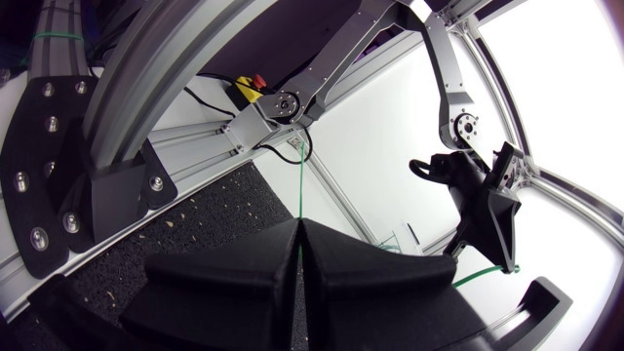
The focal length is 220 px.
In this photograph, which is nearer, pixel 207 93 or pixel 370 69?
pixel 207 93

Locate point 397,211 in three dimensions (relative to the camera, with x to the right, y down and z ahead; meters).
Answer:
(0.359, 0.178, 0.780)

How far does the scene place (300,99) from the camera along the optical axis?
12.71 inches

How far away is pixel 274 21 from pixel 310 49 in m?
0.72

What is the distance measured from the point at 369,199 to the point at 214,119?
611 millimetres

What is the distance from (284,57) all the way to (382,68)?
2.23 m

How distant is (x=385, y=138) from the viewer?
2.384 ft

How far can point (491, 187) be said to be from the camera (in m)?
0.16

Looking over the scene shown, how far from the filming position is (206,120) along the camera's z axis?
0.37 meters

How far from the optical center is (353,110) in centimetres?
72.4

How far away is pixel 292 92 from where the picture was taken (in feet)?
1.07

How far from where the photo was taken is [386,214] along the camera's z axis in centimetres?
79.1

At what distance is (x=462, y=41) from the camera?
0.56 metres

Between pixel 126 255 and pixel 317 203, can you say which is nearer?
pixel 126 255

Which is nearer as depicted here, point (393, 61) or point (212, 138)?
point (212, 138)

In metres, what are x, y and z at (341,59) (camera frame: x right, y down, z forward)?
(0.059, -0.160, 0.309)

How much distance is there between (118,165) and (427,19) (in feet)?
1.37
